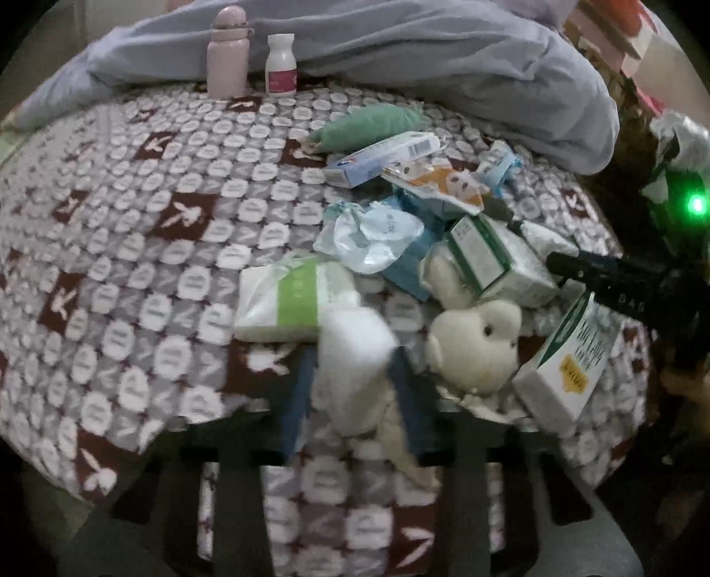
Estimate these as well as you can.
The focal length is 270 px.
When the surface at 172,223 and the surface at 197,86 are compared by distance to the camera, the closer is the surface at 172,223.
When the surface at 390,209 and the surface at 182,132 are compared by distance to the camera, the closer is the surface at 390,209.
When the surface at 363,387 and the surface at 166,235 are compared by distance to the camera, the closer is the surface at 363,387.
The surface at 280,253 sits eight inches from the camera.
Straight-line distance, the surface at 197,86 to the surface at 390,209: nineteen inches.
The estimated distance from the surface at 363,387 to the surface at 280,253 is five inches.
